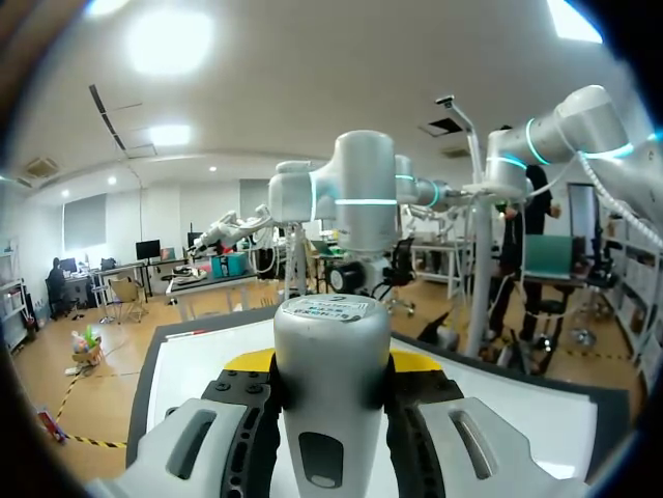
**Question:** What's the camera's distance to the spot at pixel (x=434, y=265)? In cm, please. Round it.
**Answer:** 371 cm

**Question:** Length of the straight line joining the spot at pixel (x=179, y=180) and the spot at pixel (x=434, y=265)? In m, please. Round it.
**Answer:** 5.62 m

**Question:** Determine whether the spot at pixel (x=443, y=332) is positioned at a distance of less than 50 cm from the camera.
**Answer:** no

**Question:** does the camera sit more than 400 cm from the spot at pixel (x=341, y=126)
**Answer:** no

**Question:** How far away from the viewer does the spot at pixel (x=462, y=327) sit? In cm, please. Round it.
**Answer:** 189 cm

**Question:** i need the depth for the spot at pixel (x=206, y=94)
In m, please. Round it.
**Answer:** 1.55 m

